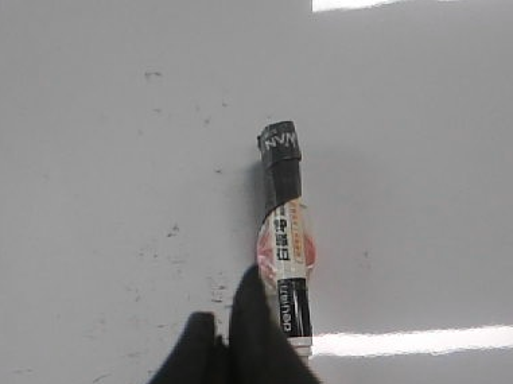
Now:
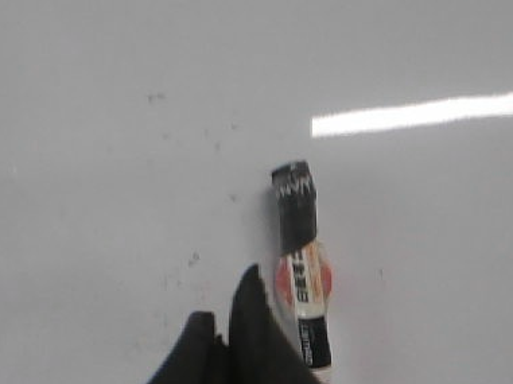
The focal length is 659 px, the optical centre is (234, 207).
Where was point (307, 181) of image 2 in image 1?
[293, 137]
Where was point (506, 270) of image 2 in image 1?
[497, 254]
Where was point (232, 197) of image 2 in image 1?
[217, 171]
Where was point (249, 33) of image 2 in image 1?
[243, 25]
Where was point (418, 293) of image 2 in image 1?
[405, 275]
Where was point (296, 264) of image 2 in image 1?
[278, 221]
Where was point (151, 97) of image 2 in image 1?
[146, 76]
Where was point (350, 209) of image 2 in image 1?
[335, 187]
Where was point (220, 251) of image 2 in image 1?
[201, 223]
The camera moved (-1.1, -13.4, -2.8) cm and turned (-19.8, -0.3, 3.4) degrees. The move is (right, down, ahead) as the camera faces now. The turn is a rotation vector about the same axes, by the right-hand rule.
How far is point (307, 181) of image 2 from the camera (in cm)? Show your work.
Same point in image 1: (293, 137)
Lens distortion: small
Corrected for the turn = (293, 137) rotated by (19.8, 0.3, -3.4) degrees = (291, -117)
Parallax in y = -117 - 181 = -298 px
Pixels from centre = -117 - 207 = -324 px
Depth = (focal length * move down - pixels from centre * move ahead) / parallax = (659 * (-13.4) - (-324) * (-2.8)) / (-298) = (-8830.6 - 907.2) / (-298) = -9737.8 / (-298) = 32.7 cm
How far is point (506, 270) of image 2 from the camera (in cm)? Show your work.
Same point in image 1: (497, 254)
Lens distortion: small
Corrected for the turn = (497, 254) rotated by (19.8, 0.3, -3.4) degrees = (507, 5)
Parallax in y = 5 - 270 = -265 px
Pixels from centre = 5 - 207 = -202 px
Depth = (focal length * move down - pixels from centre * move ahead) / parallax = (659 * (-13.4) - (-202) * (-2.8)) / (-265) = (-8830.6 - 565.6) / (-265) = -9396.2 / (-265) = 35.5 cm
